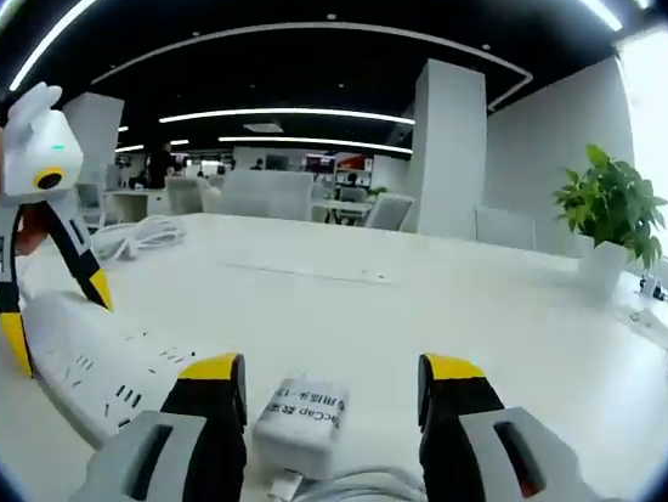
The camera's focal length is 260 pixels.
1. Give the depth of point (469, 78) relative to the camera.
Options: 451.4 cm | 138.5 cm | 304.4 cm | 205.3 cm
205.3 cm
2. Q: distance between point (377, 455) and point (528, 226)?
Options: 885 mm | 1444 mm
1444 mm
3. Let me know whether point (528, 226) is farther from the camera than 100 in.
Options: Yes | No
No
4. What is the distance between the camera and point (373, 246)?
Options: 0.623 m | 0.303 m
0.623 m
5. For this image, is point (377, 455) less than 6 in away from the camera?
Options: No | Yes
Yes
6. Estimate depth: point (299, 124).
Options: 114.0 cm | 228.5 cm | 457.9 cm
457.9 cm
